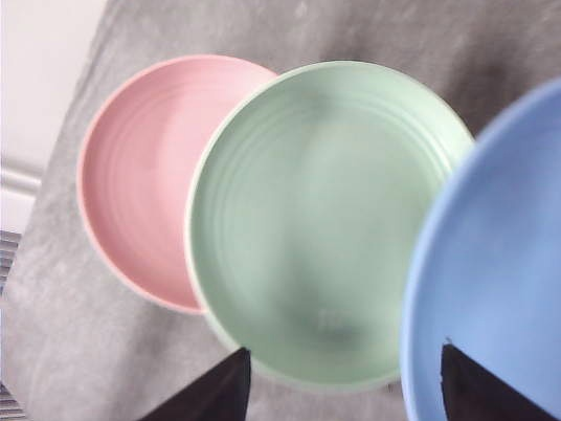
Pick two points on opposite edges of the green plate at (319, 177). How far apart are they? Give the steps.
Real size ~ 19.5 cm
Edge pixels: (265, 372), (364, 62)
Apparent size = sqrt((364 - 265)**2 + (372 - 62)**2) = 325 px
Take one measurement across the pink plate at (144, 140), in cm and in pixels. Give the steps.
Real size ~ 17.9 cm
Edge pixels: (123, 281), (196, 56)
Apparent size = sqrt((196 - 123)**2 + (281 - 56)**2) = 237 px
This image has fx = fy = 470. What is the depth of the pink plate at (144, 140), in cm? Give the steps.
Distance = focal length * real size / apparent size = 470 * 17.9 / 237 = 35.5 cm
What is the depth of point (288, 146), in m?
0.298
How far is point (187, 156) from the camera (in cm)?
38.8
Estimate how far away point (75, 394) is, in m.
0.581
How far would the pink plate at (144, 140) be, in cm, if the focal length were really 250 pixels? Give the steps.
Distance = focal length * real size / apparent size = 250 * 17.9 / 237 = 18.9 cm
